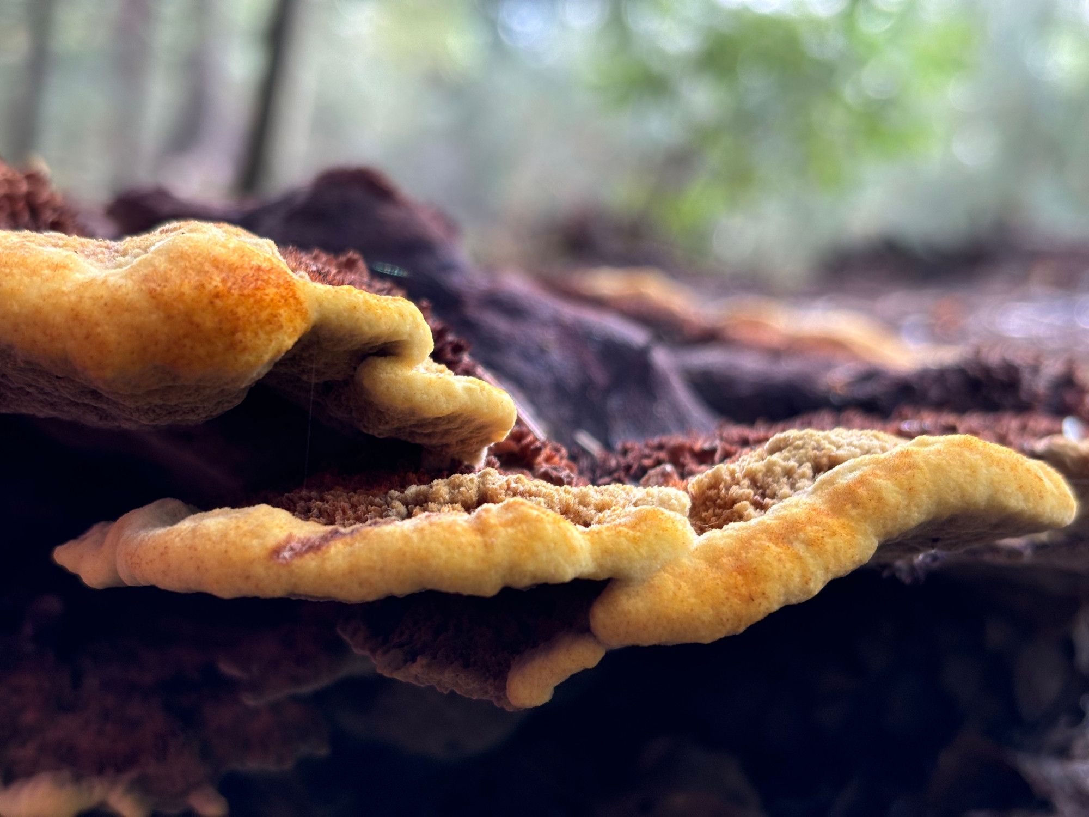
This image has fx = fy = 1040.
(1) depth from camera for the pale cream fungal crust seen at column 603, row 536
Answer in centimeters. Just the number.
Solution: 14.2
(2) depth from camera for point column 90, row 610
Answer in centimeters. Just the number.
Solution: 19.6
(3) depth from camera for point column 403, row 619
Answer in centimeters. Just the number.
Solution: 16.2
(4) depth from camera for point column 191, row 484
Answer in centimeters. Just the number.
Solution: 17.7
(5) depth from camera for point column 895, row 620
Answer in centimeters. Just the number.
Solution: 21.0
